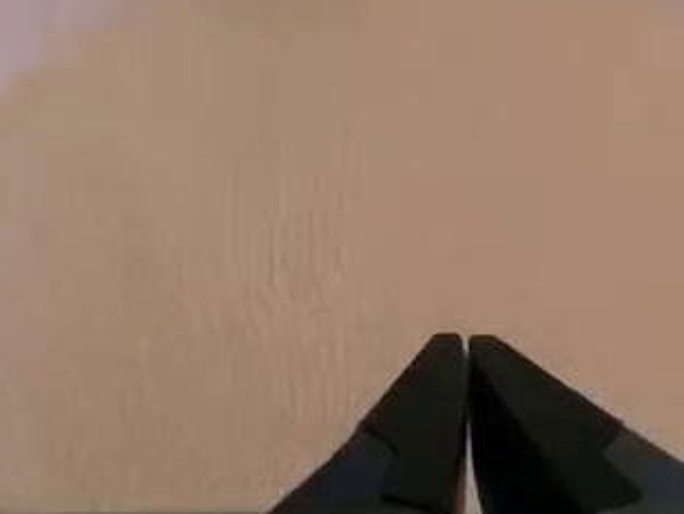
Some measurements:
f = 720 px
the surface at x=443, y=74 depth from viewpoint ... 213 millimeters
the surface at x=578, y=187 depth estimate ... 199 millimeters
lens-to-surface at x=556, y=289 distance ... 189 millimeters
